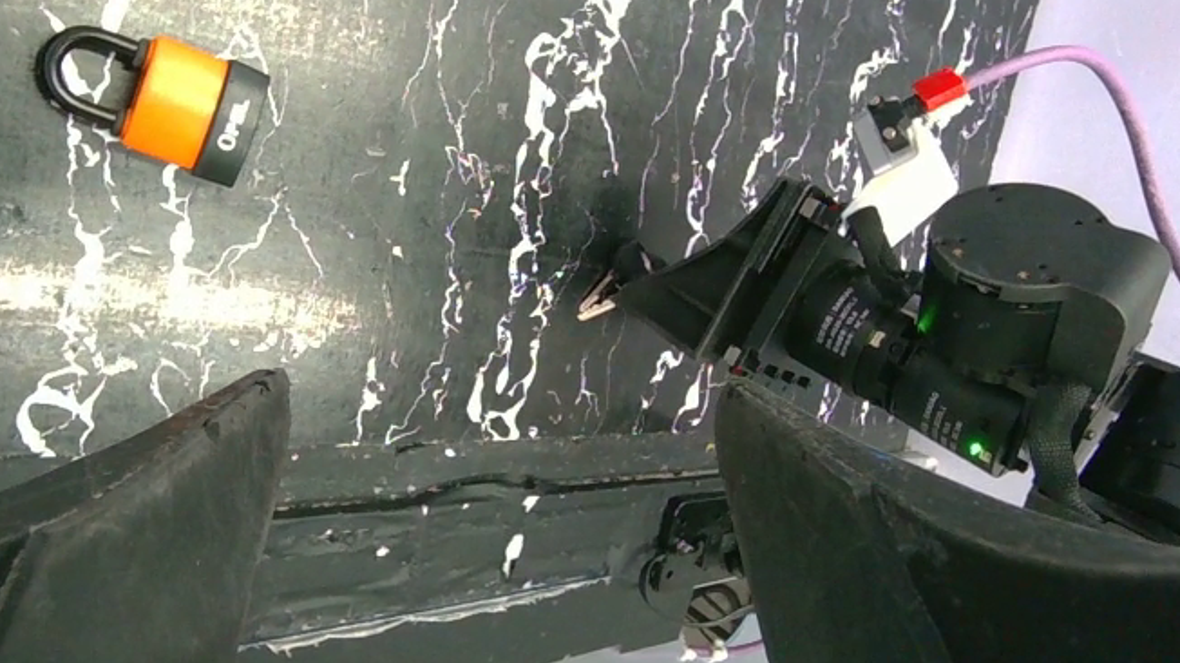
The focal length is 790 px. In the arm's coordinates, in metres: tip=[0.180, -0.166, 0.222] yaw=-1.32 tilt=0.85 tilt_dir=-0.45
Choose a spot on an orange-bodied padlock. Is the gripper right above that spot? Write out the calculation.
Orange-bodied padlock: pixel (187, 122)
Where the gripper would land: (193, 234)
Error right in the image ≈ -0.004 m
Error up in the image ≈ 0.044 m
Image right, in the arm's axes = (cos(yaw), sin(yaw)) = (cos(-1.32), sin(-1.32)) = (0.248, -0.969)
Image up, in the arm's axes = (-sin(yaw), cos(yaw)) = (0.969, 0.248)
Move = error right * image right + error up * image up = -0.004 * (0.248, -0.969) + 0.044 * (0.969, 0.248) = (0.042, 0.015) m
New position = tip + move = (0.180, -0.166) + (0.042, 0.015) = (0.222, -0.151) m
Length of the move = sqrt(0.042^2 + 0.015^2) = 0.045 m
Lined up (within 0.02 m)? 0.045 >= 0.02, so no
